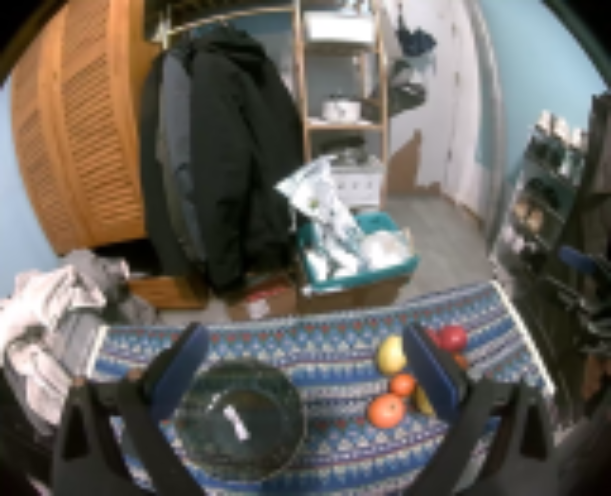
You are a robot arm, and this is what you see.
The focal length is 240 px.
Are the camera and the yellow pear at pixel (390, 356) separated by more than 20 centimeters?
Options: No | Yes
Yes
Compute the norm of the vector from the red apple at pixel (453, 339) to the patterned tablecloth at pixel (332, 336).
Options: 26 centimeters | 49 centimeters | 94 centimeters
26 centimeters
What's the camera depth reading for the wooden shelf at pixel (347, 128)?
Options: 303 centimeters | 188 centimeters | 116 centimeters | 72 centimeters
72 centimeters
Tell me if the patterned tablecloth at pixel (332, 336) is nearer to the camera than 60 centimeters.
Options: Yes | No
Yes
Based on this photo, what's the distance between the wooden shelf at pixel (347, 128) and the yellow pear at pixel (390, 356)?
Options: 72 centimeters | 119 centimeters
72 centimeters
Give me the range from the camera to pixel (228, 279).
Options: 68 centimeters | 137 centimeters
68 centimeters
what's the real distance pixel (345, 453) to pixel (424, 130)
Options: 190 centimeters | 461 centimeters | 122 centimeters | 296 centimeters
190 centimeters
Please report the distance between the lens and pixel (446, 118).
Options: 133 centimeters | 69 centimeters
133 centimeters
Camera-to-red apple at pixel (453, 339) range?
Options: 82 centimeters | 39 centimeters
39 centimeters
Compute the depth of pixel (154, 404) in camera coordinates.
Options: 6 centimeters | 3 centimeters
6 centimeters
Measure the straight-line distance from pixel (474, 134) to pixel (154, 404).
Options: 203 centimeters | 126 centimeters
203 centimeters
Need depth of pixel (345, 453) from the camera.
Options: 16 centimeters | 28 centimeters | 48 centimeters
28 centimeters
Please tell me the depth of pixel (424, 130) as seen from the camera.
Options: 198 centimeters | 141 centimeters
141 centimeters
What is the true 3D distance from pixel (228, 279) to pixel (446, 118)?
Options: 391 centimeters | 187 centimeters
187 centimeters
